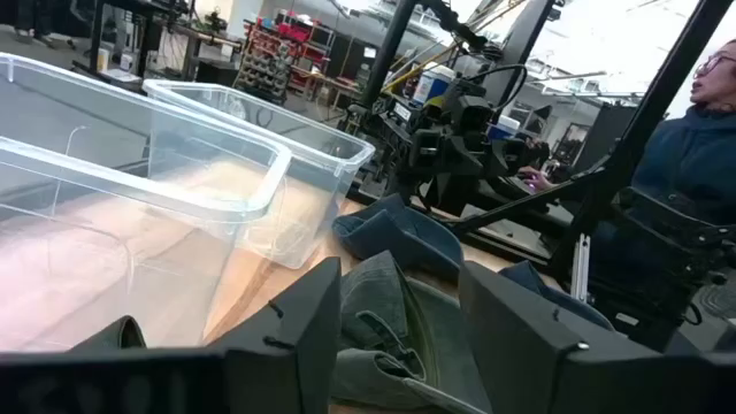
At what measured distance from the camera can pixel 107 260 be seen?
0.821 feet

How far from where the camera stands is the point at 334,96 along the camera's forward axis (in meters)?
4.024

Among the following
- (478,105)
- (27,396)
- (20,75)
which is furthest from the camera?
(478,105)

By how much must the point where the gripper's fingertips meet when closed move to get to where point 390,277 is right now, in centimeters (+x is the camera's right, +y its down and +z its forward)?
(1.1, 5.3, 29.6)

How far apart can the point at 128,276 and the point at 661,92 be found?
873 millimetres

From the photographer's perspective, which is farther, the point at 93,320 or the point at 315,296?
the point at 93,320

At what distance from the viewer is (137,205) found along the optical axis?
23.0 cm

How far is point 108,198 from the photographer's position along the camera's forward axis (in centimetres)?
22.7

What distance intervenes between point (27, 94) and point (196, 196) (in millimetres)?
310

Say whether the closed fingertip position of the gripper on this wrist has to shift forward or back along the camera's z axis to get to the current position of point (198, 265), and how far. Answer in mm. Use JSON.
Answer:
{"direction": "forward", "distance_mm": 151}

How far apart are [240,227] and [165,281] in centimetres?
7.3

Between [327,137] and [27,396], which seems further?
[327,137]

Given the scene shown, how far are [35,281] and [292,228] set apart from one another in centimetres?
25.2

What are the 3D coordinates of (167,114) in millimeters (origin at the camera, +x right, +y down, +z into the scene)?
(-241, -115, 437)

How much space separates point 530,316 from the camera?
72 millimetres

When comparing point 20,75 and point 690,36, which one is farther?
point 690,36

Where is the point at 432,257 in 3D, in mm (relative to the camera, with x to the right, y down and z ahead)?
(85, 63, 514)

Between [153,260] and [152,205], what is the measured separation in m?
0.051

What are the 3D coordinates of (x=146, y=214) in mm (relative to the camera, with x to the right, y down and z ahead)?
(-143, 2, 235)

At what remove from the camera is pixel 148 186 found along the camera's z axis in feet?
0.722

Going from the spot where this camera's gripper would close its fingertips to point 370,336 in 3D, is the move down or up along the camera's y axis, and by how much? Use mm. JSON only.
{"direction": "down", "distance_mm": 98}

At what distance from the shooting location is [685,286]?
2.239 feet

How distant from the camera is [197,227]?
24.3 cm

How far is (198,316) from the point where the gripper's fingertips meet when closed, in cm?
23.3

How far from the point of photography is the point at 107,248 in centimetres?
24.5

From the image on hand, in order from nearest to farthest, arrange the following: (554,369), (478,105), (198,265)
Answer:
1. (554,369)
2. (198,265)
3. (478,105)

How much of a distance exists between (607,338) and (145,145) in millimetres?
517
